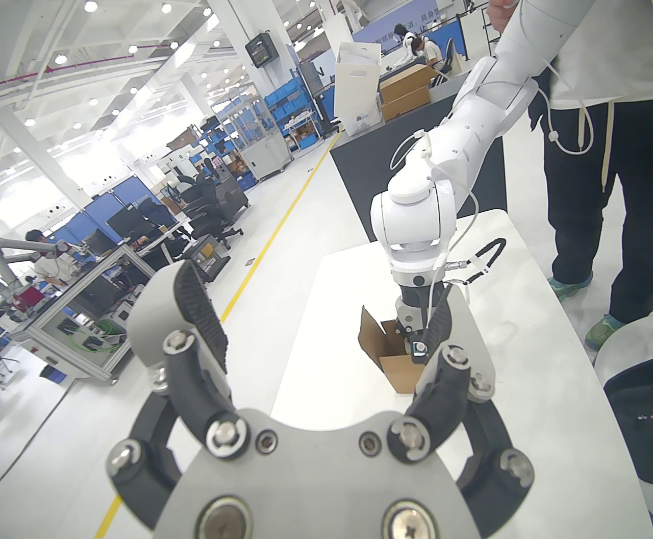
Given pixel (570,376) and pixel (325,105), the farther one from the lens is pixel (325,105).
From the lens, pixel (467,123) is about 0.33 m away.
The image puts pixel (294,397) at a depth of 0.56 m.
